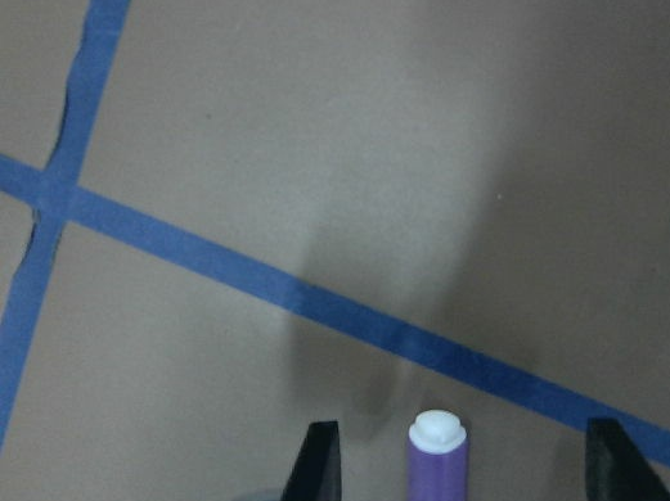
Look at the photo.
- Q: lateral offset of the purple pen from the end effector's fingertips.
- 0.6 centimetres to the left.
